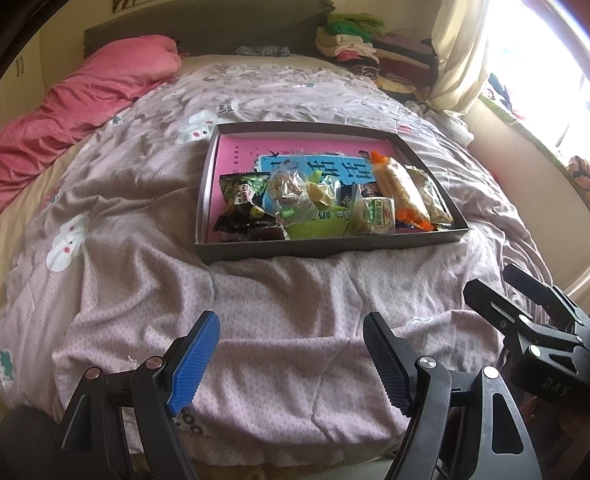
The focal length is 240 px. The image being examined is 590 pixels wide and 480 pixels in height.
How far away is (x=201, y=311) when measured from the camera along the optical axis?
167 mm

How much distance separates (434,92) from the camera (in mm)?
1283

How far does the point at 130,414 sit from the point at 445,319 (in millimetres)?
275

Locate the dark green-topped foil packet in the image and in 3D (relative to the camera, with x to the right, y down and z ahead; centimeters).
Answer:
[243, 199], at (-4.1, -3.3, 18.6)

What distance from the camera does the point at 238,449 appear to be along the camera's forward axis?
11.3cm

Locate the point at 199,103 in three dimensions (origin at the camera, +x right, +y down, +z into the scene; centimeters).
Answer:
(-21.1, -31.0, 43.3)

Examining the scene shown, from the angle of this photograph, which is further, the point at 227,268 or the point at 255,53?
the point at 255,53

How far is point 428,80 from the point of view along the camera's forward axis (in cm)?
131.4

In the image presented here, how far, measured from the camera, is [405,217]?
208 millimetres

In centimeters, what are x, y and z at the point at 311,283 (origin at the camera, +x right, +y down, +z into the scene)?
(1.3, 3.4, 18.3)

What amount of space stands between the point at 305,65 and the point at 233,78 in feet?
2.342

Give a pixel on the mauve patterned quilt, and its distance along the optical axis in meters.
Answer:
(146,259), 0.166 meters

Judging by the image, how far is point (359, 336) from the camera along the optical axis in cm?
17.3

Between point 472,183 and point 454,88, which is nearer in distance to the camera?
point 472,183

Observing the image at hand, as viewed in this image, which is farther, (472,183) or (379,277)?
(472,183)

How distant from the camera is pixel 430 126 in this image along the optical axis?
56.8cm

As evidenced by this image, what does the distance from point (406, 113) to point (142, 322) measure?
0.833 m

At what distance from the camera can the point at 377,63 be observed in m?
1.274

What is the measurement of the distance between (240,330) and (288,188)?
0.433 feet
